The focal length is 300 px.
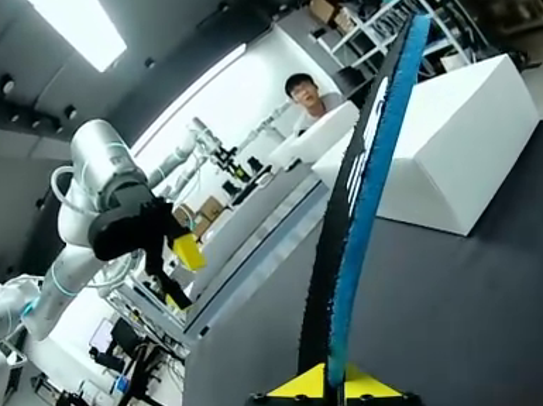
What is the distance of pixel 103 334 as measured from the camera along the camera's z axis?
14.303 ft

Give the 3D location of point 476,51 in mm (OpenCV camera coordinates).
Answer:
(2005, -1769, 2322)

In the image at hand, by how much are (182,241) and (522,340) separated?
36.6 cm

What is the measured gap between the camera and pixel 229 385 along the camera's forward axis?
0.522 meters

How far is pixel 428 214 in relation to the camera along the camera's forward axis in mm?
381

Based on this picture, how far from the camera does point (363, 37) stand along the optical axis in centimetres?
410.4

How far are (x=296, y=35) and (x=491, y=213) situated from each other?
199.79 inches

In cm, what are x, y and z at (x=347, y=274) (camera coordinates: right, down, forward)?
(2.3, 2.2, 8.8)

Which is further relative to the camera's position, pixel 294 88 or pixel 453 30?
pixel 453 30

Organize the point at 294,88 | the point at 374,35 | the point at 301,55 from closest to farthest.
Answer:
1. the point at 294,88
2. the point at 374,35
3. the point at 301,55

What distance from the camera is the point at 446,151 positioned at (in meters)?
0.310

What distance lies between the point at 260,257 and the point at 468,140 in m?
0.936

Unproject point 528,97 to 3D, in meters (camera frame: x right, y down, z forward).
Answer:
(0.414, -0.211, 0.344)

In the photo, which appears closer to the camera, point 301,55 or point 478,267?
point 478,267

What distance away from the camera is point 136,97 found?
423.8cm

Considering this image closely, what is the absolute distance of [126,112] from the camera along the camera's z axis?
13.908 ft

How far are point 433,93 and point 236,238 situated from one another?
1309 mm

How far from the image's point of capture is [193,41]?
4.285m

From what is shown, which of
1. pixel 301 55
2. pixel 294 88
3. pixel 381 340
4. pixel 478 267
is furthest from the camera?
pixel 301 55

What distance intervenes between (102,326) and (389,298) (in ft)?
18.231

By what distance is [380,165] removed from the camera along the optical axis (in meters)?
0.083

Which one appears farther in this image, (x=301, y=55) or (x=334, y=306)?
(x=301, y=55)

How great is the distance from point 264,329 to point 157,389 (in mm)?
4008
